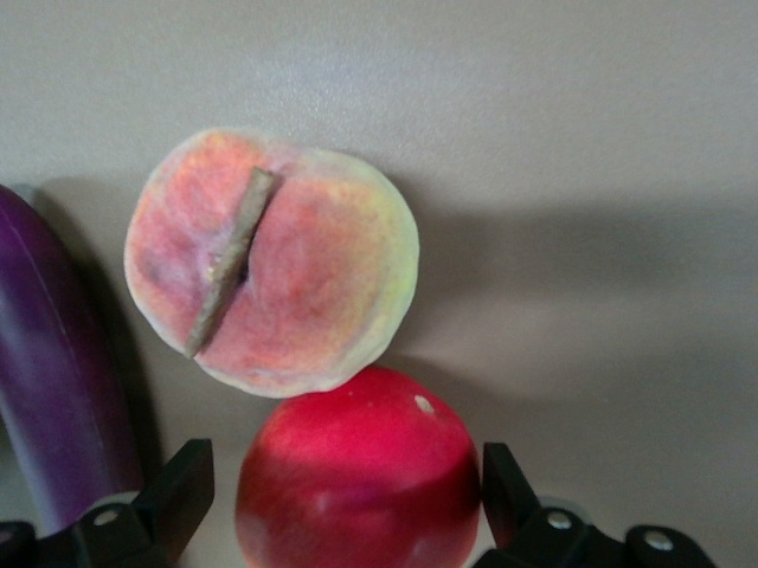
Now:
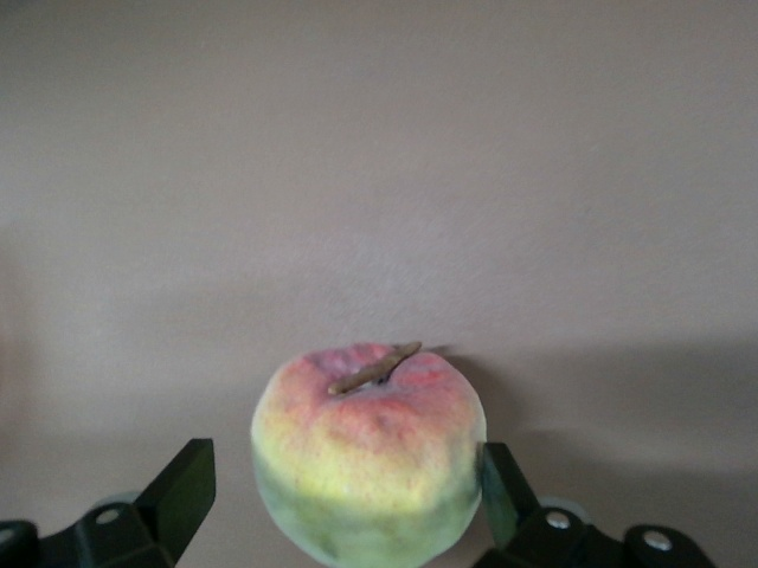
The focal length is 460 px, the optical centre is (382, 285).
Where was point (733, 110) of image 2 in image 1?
out of view
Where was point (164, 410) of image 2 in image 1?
[14, 138]
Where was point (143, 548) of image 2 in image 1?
on the gripper
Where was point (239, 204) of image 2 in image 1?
out of view
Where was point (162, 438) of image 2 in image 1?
[20, 175]
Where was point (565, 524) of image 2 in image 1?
on the gripper
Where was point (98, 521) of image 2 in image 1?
on the gripper
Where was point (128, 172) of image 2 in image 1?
out of view
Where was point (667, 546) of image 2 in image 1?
on the gripper
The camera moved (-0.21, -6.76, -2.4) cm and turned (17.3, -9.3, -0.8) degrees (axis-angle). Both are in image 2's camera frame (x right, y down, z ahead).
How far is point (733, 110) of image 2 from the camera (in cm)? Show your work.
In image 1: out of view, so can't triangulate
Depth by eye ≈ 16.6 cm
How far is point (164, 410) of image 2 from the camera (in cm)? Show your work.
In image 1: (14, 138)
Lens distortion: small
With the camera's turn undone = (14, 138) rotated by (-17.3, 9.3, 0.8) degrees = (137, 285)
Shift in y = 285 - 410 = -125 px
Pixels from centre = 285 - 285 = 0 px
Depth = (focal length × move down - pixels from centre × move ahead) / shift = (460 × (-6.76) - 0 × (-2.4)) / (-125) = (-3109.6 - 0) / (-125) = -3109.6 / (-125) = 24.9 cm
